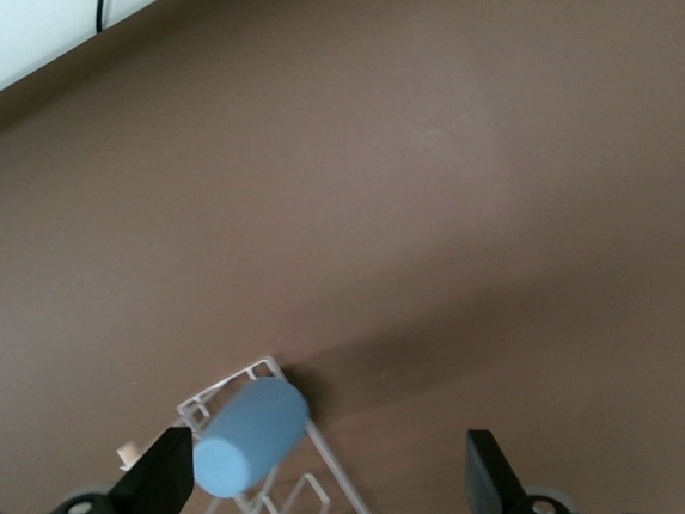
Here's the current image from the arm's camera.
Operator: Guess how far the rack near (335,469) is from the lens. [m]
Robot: 0.52 meters
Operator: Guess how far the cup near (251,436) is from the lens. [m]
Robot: 0.39 meters
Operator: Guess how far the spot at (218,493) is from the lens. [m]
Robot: 0.37 meters
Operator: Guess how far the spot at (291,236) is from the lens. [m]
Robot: 0.49 meters
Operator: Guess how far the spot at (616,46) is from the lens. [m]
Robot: 0.40 meters
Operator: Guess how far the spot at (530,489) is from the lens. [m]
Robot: 0.49 meters
